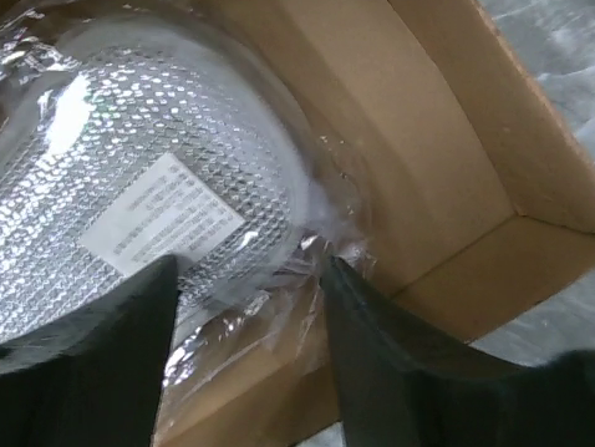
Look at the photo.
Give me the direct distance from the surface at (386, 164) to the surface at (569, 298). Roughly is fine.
3 inches

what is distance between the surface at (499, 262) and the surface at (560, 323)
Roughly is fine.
2 inches

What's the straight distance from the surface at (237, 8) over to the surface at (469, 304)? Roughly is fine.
5 inches

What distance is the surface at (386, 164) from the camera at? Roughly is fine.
7 inches

